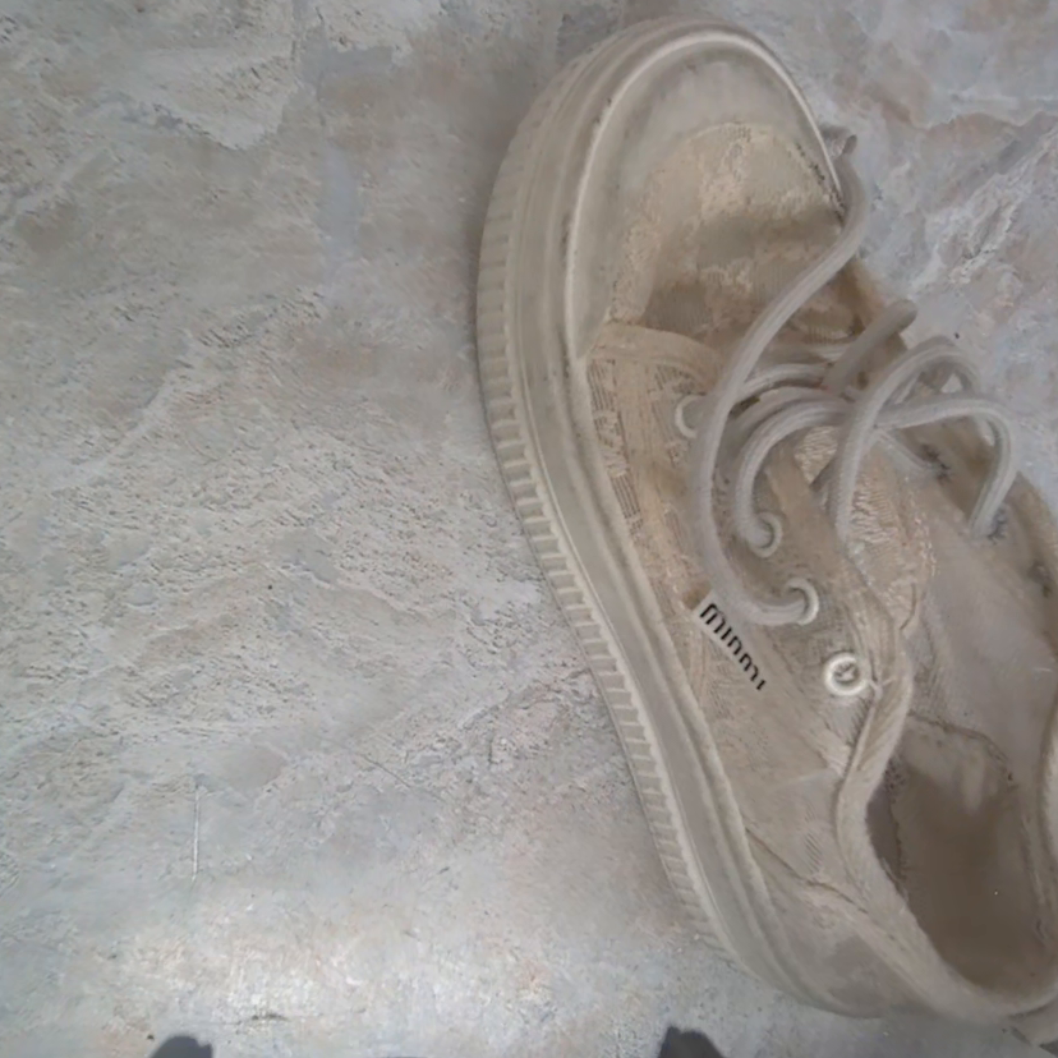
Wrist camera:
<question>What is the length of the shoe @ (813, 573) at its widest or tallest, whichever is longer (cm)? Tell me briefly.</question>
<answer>around 22.4 centimeters</answer>
